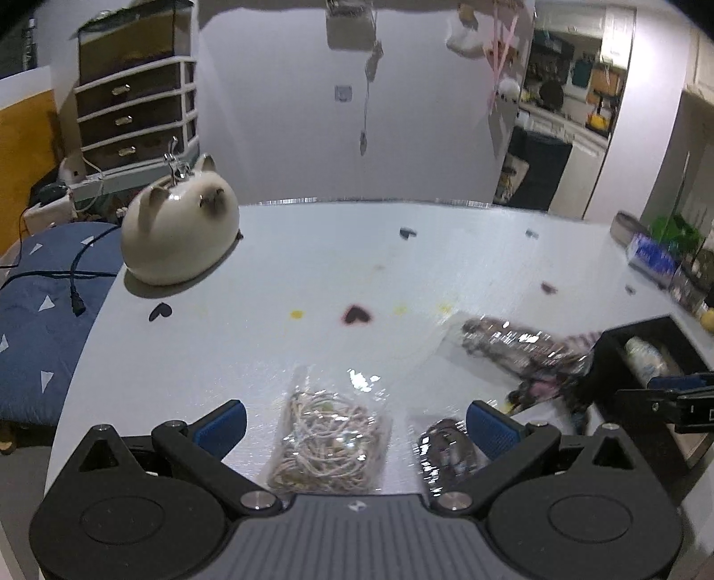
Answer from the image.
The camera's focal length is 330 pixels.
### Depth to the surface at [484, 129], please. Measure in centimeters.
102.5cm

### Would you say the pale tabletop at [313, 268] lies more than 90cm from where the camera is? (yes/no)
no

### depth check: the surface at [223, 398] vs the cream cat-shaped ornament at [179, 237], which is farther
the cream cat-shaped ornament at [179, 237]

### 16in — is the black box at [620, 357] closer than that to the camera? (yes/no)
yes

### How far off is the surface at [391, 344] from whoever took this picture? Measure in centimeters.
32.6cm

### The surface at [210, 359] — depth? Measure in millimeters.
292mm

